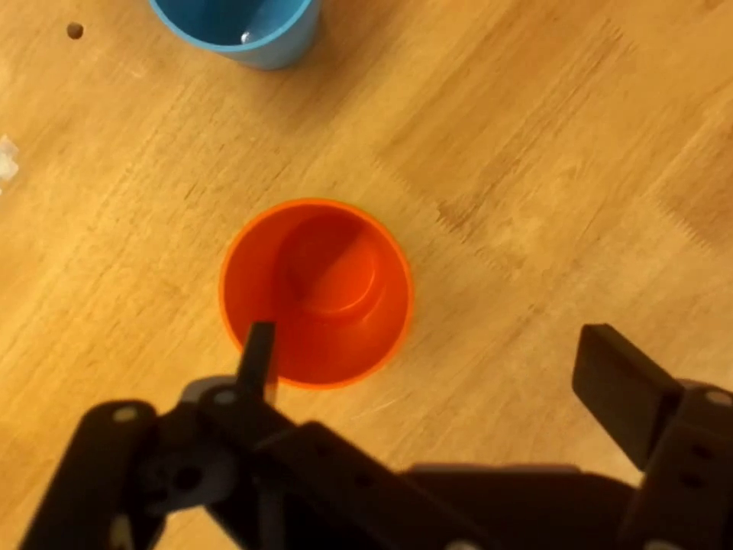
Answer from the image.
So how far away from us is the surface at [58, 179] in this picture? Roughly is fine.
32 cm
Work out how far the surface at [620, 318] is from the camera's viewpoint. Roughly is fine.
33 cm
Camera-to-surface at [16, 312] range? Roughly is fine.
33 cm
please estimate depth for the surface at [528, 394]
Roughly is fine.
33 cm
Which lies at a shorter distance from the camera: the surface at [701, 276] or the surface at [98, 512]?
the surface at [98, 512]
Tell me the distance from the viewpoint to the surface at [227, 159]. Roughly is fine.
32 cm
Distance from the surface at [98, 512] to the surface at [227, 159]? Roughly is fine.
26 cm
